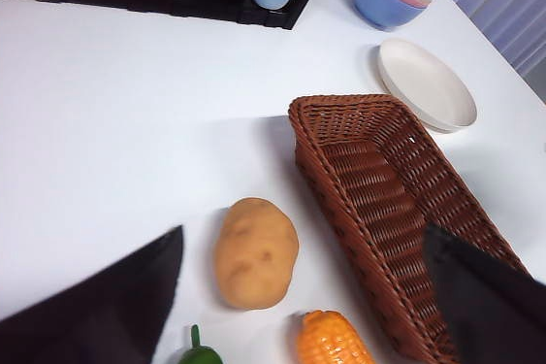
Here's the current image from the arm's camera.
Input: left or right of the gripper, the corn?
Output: right
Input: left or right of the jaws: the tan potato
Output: left
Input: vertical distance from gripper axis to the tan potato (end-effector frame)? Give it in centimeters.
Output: 11.0 centimeters down
